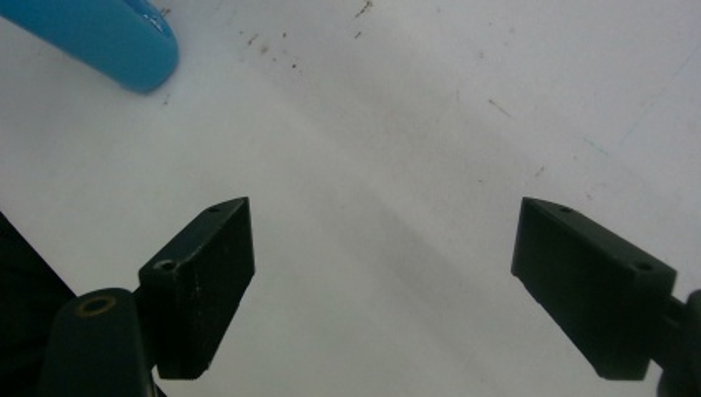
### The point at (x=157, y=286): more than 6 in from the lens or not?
no

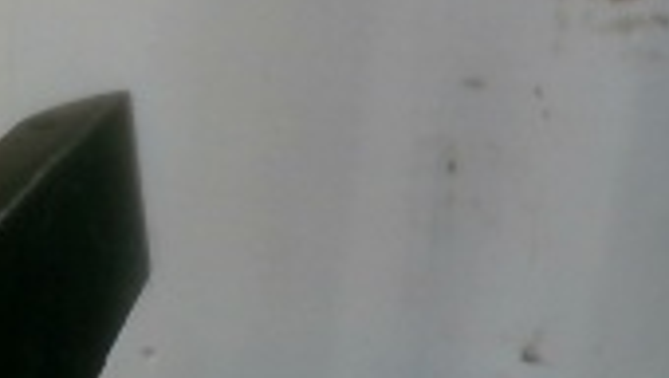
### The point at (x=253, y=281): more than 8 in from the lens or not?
yes

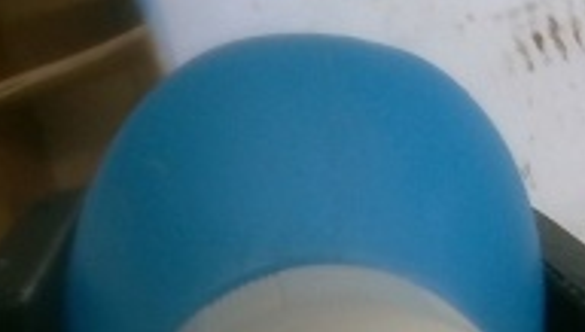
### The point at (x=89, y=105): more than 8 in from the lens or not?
yes

